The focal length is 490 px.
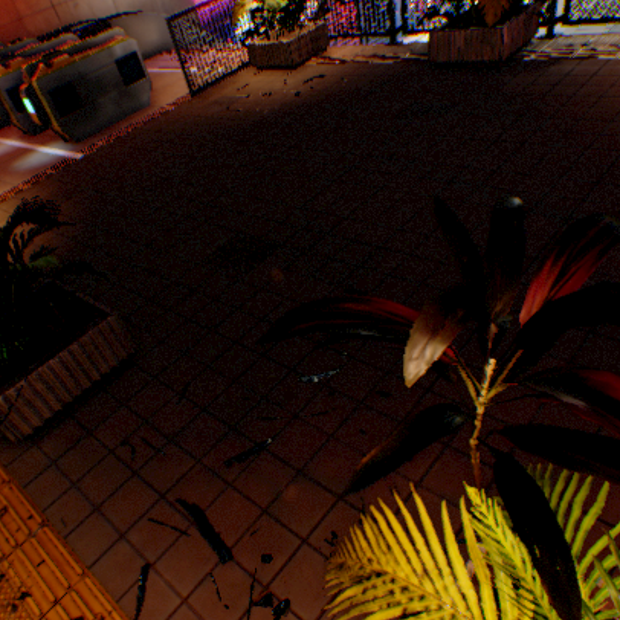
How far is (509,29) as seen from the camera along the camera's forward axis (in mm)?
6733

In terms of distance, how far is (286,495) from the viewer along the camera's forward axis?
8.42 feet

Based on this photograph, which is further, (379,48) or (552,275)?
(379,48)

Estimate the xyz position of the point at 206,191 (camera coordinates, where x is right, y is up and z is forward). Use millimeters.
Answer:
(-1242, 1367, 5926)

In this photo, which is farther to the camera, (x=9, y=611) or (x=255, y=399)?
(x=255, y=399)

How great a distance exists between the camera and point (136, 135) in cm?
827

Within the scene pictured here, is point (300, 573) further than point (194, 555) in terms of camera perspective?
No

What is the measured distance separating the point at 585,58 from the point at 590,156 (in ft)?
8.48

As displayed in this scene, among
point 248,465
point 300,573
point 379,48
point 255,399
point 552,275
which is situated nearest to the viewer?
point 552,275

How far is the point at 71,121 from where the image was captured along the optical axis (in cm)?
840

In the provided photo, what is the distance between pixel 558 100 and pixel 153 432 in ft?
18.1

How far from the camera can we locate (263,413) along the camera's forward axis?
10.0 ft

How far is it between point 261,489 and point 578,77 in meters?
6.08

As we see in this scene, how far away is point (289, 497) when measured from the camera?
2.55 meters

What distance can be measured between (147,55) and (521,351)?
13922 mm

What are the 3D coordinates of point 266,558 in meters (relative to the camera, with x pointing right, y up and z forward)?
(-0.22, -1.24, 2.31)

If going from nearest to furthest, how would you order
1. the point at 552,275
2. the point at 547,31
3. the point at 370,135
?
1. the point at 552,275
2. the point at 370,135
3. the point at 547,31

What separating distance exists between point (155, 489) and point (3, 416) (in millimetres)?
1169

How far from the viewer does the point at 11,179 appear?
7.94 m

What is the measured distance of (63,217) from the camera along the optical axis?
625 cm

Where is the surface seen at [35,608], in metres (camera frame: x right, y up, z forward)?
(-1.42, -1.54, 2.28)

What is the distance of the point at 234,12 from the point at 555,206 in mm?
7024

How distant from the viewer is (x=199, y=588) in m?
2.24
